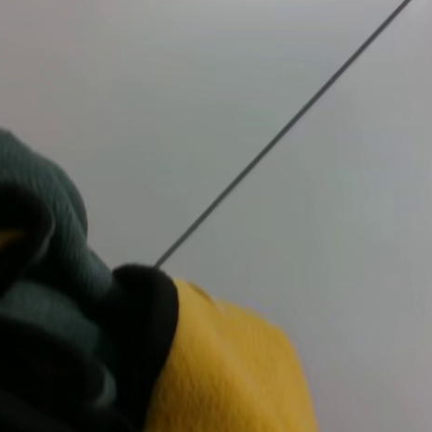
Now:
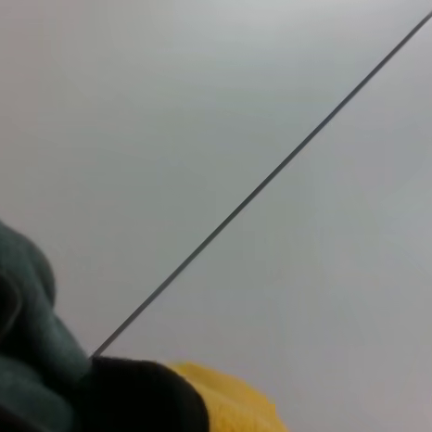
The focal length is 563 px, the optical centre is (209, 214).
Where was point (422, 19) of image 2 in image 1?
out of view
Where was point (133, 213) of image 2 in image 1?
[161, 153]
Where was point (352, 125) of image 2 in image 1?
[388, 58]
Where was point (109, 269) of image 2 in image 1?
[138, 209]
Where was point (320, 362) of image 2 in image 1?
[353, 304]
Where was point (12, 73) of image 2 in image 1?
[31, 6]
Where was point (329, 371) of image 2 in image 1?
[362, 312]
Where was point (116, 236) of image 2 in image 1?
[143, 176]
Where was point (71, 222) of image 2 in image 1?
[98, 161]
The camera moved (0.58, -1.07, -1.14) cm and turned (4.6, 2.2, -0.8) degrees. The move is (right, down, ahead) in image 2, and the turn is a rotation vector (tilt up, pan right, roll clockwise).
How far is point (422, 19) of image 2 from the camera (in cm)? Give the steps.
In image 1: out of view, so can't triangulate
Estimated depth ≈ 51.6 cm
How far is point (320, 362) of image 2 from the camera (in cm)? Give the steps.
In image 1: (353, 304)
Lens distortion: small
Corrected for the turn = (353, 304) rotated by (-4.6, -2.2, 0.8) degrees = (331, 352)
Disparity in x = 331 − 320 = 11 px
Pixels from centre = 331 − 209 = 122 px
Depth = (focal length × move right − pixels from centre × move ahead) / disparity = (563 × 0.58 − 122 × (-1.14)) / 11 = (326.54 − (-139.08)) / 11 = 465.62 / 11 = 42.3 cm
